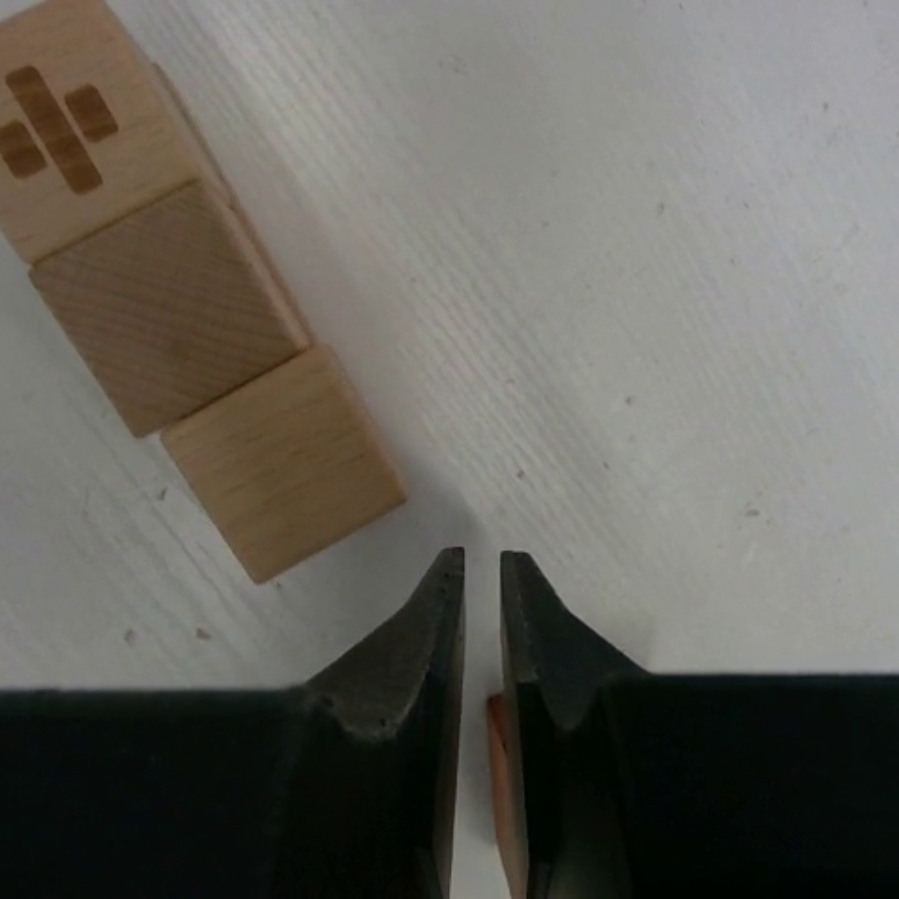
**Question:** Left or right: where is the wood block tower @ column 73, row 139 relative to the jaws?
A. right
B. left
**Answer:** B.

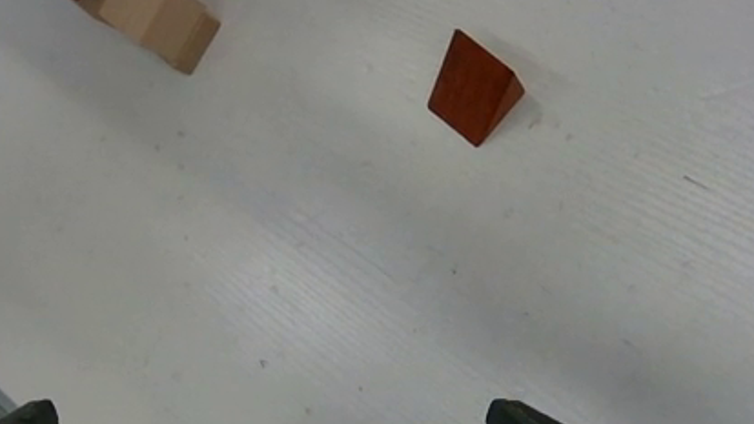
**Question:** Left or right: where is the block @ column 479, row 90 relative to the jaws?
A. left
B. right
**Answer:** B.

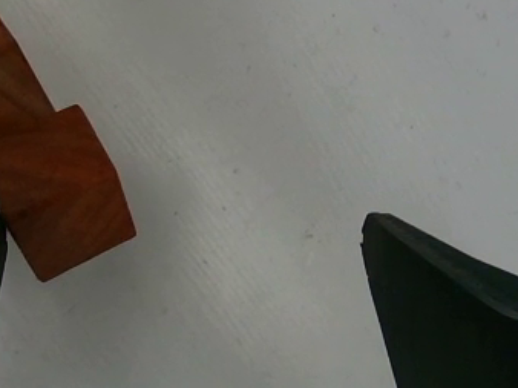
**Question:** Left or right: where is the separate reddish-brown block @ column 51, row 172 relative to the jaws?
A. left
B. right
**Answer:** A.

